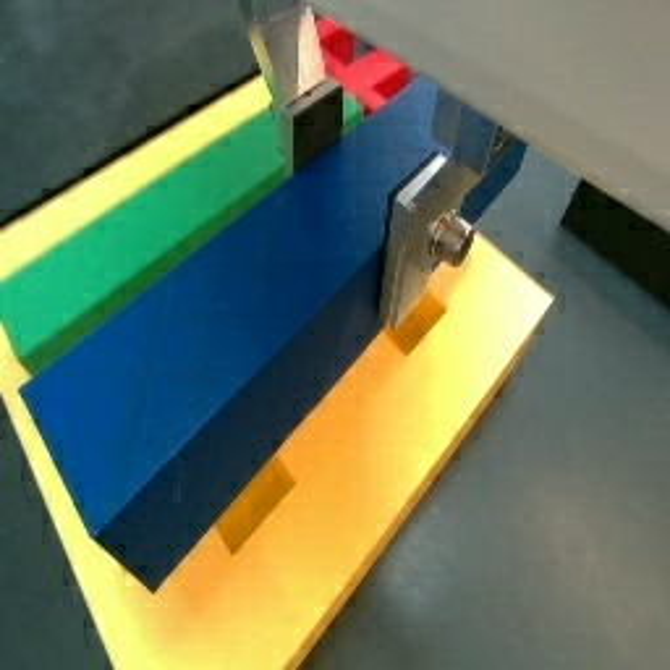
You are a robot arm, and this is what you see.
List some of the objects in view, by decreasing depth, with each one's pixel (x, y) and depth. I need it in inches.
red plastic block: [375, 77]; 13.5 in
black object: [618, 234]; 11.3 in
yellow board: [27, 239]; 8.7 in
green rectangular block: [64, 294]; 6.8 in
yellow board: [357, 467]; 6.7 in

